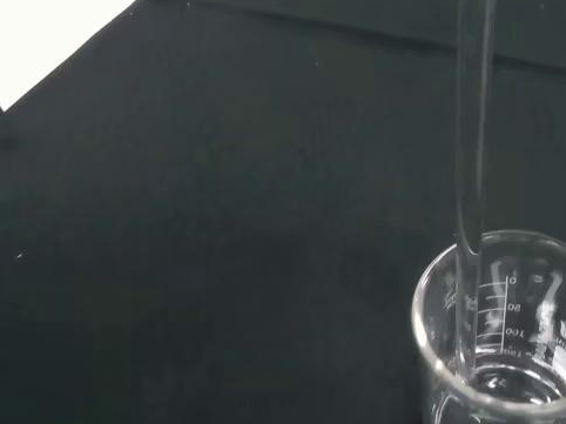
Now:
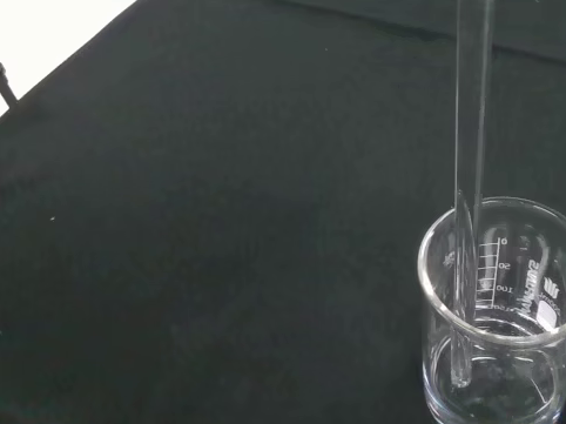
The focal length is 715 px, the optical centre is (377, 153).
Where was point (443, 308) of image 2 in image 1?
[441, 367]
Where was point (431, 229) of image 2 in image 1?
[427, 270]
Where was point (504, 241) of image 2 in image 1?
[513, 280]
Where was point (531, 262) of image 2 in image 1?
[545, 303]
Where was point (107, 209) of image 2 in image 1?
[77, 243]
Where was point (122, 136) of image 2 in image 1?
[96, 162]
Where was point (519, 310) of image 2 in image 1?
[532, 356]
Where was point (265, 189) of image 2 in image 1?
[250, 218]
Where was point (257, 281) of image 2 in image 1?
[239, 322]
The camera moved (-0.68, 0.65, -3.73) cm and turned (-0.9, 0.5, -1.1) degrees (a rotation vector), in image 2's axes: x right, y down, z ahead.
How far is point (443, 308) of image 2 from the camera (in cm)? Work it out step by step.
In image 1: (441, 367)
Lens distortion: small
Corrected for the turn = (441, 367) rotated by (0.9, -0.5, 1.1) degrees = (430, 356)
Parallax in y = 356 - 308 = 48 px
Pixels from centre = 356 - 153 = 203 px
Depth = (focal length * move down - pixels from centre * move ahead) / parallax = (715 * 0.65 - 203 * (-3.73)) / 48 = (464.75 - (-757.19)) / 48 = 1221.94 / 48 = 25.5 cm
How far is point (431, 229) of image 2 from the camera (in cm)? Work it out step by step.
In image 1: (427, 270)
Lens distortion: small
Corrected for the turn = (427, 270) rotated by (0.9, -0.5, 1.1) degrees = (418, 259)
Parallax in y = 259 - 229 = 30 px
Pixels from centre = 259 - 153 = 106 px
Depth = (focal length * move down - pixels from centre * move ahead) / parallax = (715 * 0.65 - 106 * (-3.73)) / 30 = (464.75 - (-395.38)) / 30 = 860.13 / 30 = 28.7 cm
